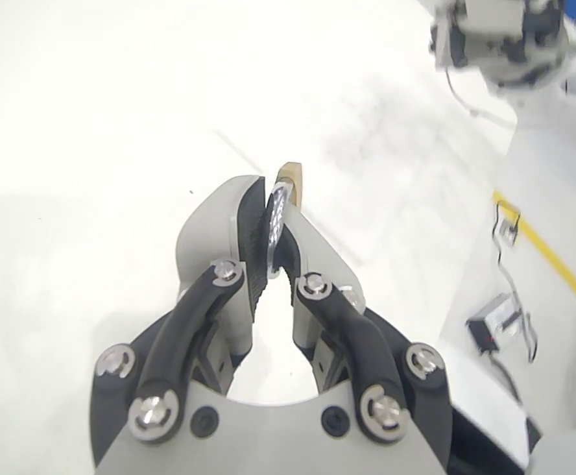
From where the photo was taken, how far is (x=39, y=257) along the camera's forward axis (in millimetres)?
193

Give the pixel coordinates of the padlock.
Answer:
(291, 178)

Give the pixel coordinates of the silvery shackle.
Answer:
(274,219)

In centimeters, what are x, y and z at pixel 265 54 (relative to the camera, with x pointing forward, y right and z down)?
(32.0, -2.4, -20.0)

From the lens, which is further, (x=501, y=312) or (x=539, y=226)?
(x=539, y=226)

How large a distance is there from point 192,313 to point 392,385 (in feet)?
0.164

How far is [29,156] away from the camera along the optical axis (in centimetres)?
20.1

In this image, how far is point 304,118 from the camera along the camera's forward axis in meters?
0.319

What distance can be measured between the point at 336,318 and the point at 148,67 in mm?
279

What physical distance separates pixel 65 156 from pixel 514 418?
40.55 inches

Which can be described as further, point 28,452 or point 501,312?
point 501,312

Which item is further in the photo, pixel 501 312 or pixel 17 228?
pixel 501 312

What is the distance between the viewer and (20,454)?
6.63 inches

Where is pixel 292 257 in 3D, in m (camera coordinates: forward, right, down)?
(0.110, 0.002, 0.007)

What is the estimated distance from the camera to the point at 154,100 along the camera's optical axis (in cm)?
25.1

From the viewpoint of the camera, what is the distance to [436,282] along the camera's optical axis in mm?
344

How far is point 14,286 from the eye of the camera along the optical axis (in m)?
0.184

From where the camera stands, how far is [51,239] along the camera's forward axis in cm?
19.8

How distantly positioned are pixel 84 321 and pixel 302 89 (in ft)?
0.966
